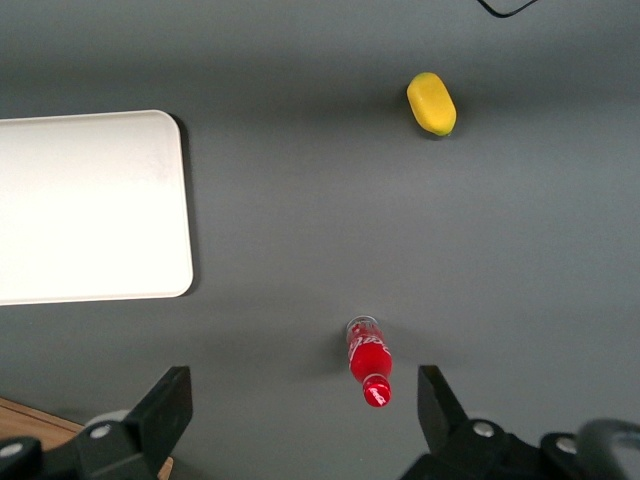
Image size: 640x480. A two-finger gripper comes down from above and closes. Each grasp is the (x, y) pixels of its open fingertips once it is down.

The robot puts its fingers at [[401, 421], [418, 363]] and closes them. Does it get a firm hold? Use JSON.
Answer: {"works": false, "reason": "misses"}

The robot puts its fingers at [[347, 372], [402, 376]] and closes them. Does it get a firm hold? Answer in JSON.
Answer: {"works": true}

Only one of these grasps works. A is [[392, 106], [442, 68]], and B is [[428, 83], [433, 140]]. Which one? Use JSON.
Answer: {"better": "A", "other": "finger_hits_object"}

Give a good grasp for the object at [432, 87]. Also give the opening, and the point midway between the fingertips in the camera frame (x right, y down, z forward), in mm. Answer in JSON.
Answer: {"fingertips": [[405, 121], [452, 94]], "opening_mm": 72, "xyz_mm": [140, -178, 518]}

